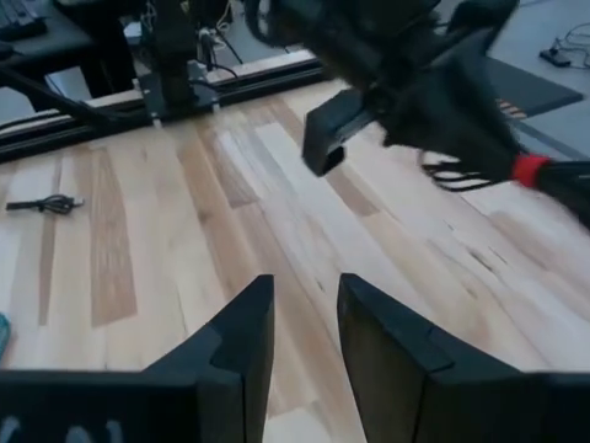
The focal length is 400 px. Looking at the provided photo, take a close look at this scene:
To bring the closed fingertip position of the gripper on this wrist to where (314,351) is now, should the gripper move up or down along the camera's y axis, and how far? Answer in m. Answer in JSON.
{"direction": "down", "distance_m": 0.096}

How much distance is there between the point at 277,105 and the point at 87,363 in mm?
531

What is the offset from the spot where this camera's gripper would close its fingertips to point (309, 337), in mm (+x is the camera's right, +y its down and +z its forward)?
(9, 87, 257)

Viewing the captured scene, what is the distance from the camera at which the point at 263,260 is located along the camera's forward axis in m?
0.442

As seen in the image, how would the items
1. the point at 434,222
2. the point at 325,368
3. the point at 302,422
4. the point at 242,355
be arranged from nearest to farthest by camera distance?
the point at 242,355 < the point at 302,422 < the point at 325,368 < the point at 434,222

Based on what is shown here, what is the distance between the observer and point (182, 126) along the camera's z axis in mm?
694

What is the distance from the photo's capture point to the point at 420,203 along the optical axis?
49.9 centimetres

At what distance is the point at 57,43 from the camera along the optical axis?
908 millimetres

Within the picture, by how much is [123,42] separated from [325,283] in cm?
91.2

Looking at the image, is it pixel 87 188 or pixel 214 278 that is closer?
pixel 214 278

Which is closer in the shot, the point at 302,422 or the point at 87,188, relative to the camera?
the point at 302,422

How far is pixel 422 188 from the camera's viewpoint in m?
0.520

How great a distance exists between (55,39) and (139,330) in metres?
0.883

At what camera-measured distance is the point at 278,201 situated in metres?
0.520

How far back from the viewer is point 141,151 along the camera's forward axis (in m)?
0.637

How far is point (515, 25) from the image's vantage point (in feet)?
11.441

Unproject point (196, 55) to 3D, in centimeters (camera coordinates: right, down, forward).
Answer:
(-16.3, -27.1, 64.6)

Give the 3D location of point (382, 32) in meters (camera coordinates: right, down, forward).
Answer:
(0.056, -0.121, 0.259)

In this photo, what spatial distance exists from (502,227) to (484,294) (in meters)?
0.106

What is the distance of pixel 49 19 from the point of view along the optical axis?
105.1cm

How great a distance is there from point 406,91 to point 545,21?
13.676 ft

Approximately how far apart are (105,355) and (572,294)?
441mm

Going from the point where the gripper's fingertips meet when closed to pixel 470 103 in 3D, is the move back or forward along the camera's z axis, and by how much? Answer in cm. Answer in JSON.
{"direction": "forward", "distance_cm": 14.7}

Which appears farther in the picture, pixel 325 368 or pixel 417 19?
pixel 325 368

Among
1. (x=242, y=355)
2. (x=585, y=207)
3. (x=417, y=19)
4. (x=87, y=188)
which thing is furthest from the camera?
(x=87, y=188)

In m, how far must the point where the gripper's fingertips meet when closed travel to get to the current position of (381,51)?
0.208

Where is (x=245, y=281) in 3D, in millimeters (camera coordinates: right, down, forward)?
(-53, 63, 421)
